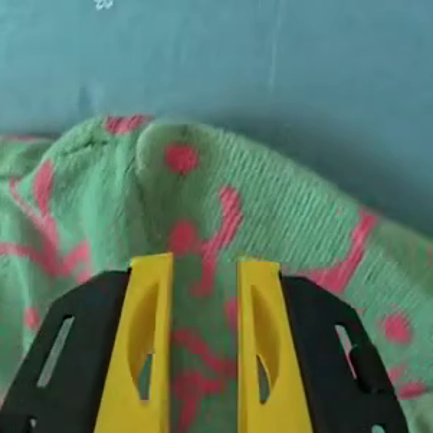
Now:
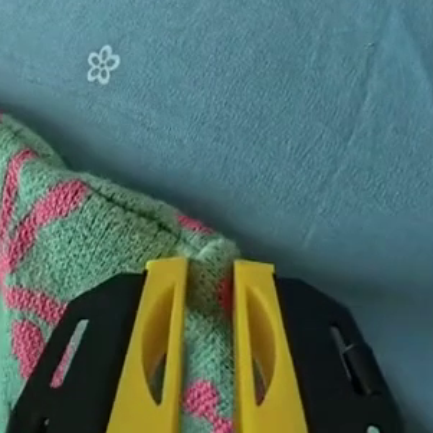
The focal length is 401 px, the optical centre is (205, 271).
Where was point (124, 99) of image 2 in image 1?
[126, 9]
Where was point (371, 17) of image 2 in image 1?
out of view
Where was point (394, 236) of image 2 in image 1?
[335, 28]
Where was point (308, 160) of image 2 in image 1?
[258, 2]
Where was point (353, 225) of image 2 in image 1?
[302, 29]
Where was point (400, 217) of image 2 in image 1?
[334, 16]
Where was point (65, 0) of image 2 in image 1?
out of view
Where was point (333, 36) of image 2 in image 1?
out of view
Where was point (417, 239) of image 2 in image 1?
[352, 25]
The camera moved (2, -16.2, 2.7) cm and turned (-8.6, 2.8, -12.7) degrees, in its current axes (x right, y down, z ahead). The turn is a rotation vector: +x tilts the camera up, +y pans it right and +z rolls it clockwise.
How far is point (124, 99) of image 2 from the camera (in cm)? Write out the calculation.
Same point in image 1: (126, 9)
Lens distortion: too large to triangulate
Depth ≈ 21.5 cm
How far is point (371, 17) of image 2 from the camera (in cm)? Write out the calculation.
Same point in image 1: out of view, so can't triangulate
Depth ≈ 17.5 cm
